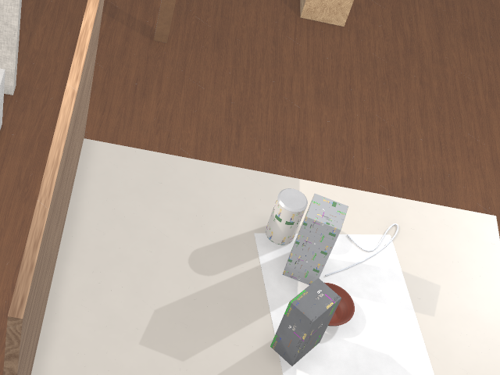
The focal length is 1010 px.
| the can located at (x=286, y=216) camera distance | 2.13 m. |
| distance between the box located at (x=316, y=239) and the spot at (x=289, y=216) | 0.11 m. |
| camera-to-spot at (x=337, y=266) distance | 2.20 m. |
| the box located at (x=316, y=239) camera range | 2.05 m. |
| closer to camera (the spot at (x=324, y=52) vs the spot at (x=303, y=208)) | The spot at (x=303, y=208). |
| closest to lens, the spot at (x=287, y=164) or the spot at (x=289, y=216) | The spot at (x=289, y=216). |
| farther from lens, the spot at (x=212, y=74) or the spot at (x=108, y=241) | The spot at (x=212, y=74). |
| Euclidean distance the can located at (x=286, y=216) to the spot at (x=337, y=266) | 0.17 m. |
